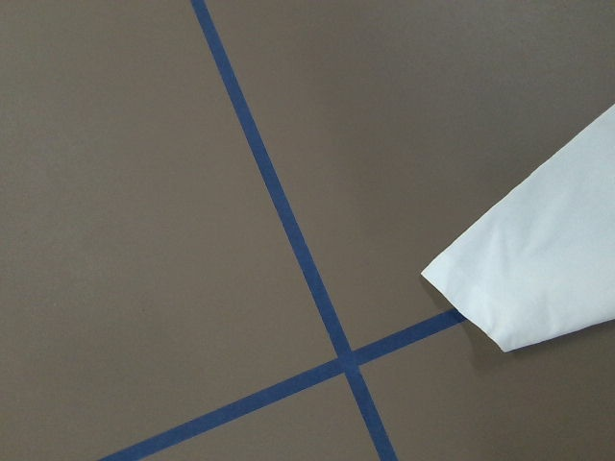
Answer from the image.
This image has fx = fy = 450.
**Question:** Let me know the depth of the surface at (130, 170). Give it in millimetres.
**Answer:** Roughly 324 millimetres from the viewpoint.

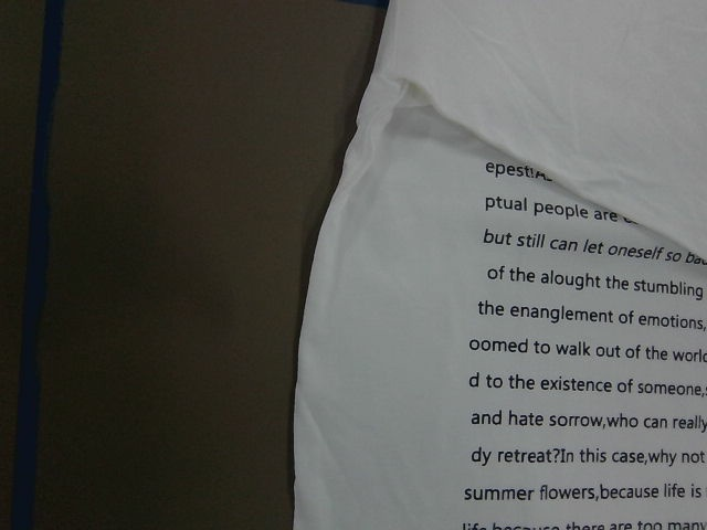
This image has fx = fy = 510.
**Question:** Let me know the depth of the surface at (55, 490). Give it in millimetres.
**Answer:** Roughly 265 millimetres from the viewpoint.

